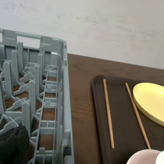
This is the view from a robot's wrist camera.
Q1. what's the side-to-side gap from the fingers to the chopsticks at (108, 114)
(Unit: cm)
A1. right: 3.0

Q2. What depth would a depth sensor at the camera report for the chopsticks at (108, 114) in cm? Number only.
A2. 34.8

